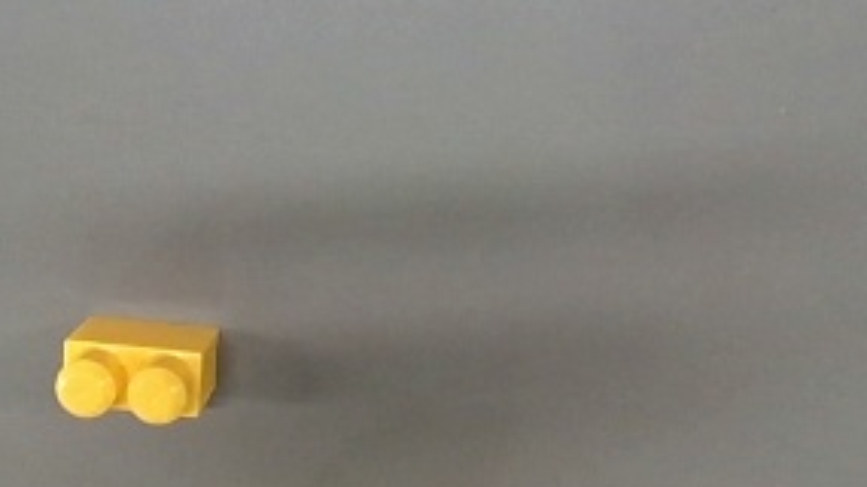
**Question:** Quick one: is the yellow block under 20 centimetres wide? (yes/no)
**Answer:** Yes

**Question:** Give me the range from the camera to the yellow block. Round it. Write numbers in words.
**Answer:** Fifty-two centimetres

